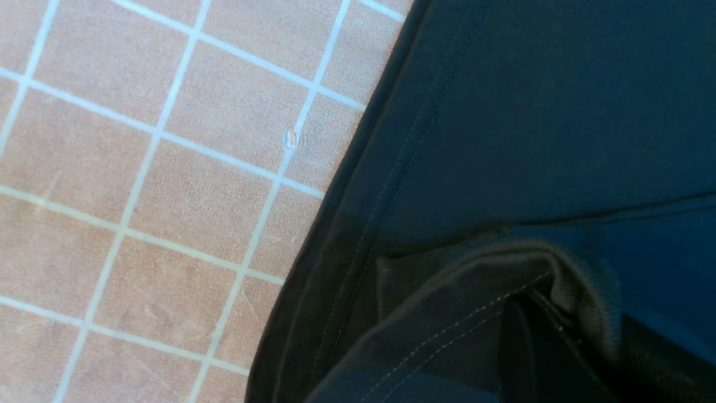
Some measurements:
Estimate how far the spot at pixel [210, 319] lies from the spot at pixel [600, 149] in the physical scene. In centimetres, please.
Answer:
about 18.3 cm
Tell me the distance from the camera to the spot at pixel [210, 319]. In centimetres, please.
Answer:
about 20.2 cm
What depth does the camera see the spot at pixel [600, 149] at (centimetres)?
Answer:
about 22.7 cm
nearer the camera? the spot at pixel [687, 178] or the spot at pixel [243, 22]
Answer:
the spot at pixel [243, 22]
